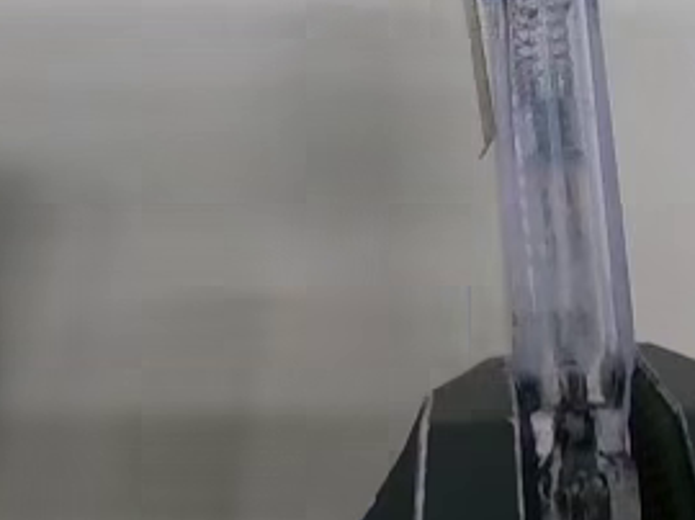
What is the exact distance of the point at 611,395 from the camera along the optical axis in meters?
0.09

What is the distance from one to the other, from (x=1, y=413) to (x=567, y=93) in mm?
94

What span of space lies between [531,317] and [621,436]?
0.01 m

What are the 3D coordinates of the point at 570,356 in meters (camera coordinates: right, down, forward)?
(0.020, 0.009, 0.090)

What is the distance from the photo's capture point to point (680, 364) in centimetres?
8.7

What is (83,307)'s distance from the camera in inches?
6.15

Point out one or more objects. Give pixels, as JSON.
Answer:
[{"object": "clear-handled screwdriver", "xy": [539, 96]}]

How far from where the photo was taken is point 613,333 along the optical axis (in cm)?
9.1

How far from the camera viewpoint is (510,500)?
0.07 meters

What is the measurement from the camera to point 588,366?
3.52 inches

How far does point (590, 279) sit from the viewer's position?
9.3 cm

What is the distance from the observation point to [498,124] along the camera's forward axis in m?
0.10

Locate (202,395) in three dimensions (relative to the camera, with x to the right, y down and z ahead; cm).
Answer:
(-2.0, 2.0, 14.7)
